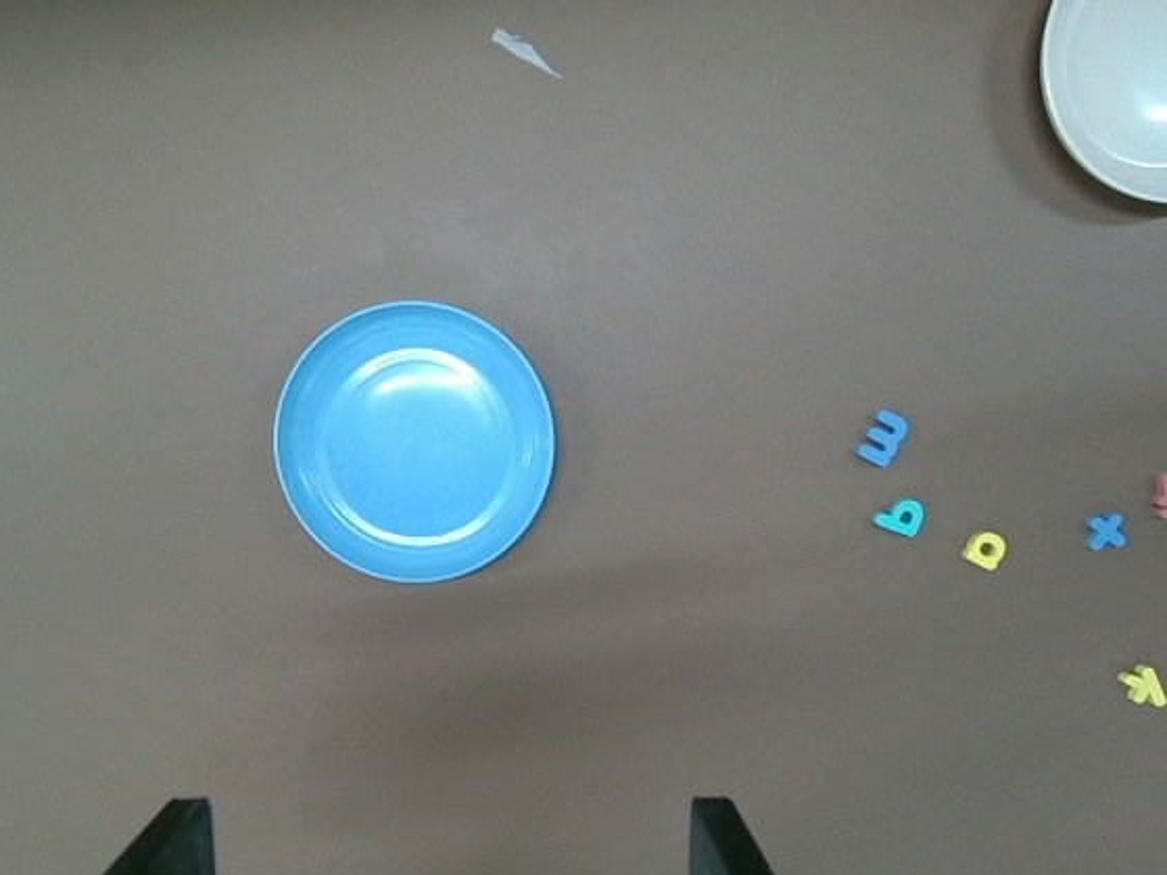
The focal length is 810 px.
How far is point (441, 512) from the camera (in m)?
0.592
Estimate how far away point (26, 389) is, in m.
0.593
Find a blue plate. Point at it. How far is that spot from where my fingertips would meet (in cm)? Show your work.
Where the fingertips would meet: at (454, 816), depth ≈ 16.4 cm
Blue plate: at (412, 443), depth ≈ 58.7 cm
Forward = object depth - fingertip depth = 58.7 - 16.4 = 42.3 cm
Right of the fingertips ≈ -5.7 cm
Down from the fingertips ≈ -11.1 cm
Straight-line distance = sqrt(forward^2 + right^2 + down^2) = sqrt(42.3^2 + (-5.7)^2 + (-11.1)^2) = 44.1 cm
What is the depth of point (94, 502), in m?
0.603
